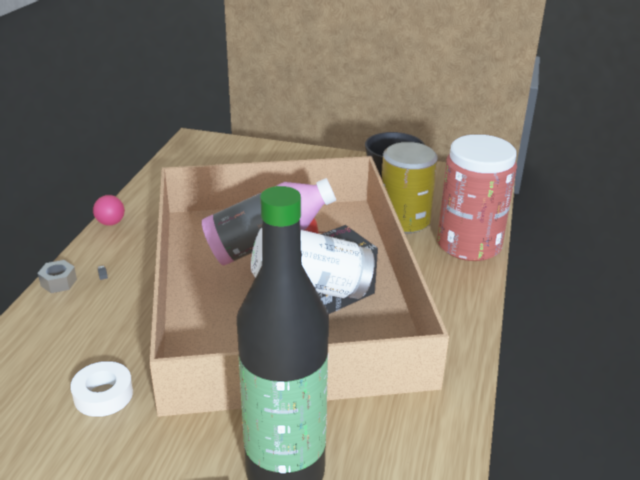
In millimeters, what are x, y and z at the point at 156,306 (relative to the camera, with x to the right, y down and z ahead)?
(-174, 71, 805)

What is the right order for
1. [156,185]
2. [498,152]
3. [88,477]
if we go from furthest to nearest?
[156,185], [498,152], [88,477]

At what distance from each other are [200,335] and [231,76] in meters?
0.827

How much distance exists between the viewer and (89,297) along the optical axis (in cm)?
93.6

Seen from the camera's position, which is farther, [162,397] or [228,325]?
[228,325]

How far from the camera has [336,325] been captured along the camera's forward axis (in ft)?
2.933

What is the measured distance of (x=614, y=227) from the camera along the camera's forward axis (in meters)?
2.630

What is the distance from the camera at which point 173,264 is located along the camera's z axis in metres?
0.992

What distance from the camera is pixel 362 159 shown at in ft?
3.596

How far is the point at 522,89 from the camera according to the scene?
4.686 ft

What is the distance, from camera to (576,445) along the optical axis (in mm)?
1815

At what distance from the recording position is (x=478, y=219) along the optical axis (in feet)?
3.180

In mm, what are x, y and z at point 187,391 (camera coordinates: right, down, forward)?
(-134, 153, 761)

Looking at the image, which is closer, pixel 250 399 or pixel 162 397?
pixel 250 399

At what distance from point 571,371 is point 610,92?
206.3 cm

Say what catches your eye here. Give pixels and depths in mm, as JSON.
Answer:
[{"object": "nut", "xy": [57, 276], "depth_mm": 937}]

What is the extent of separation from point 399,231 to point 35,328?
0.450 metres

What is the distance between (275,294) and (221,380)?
0.215 meters
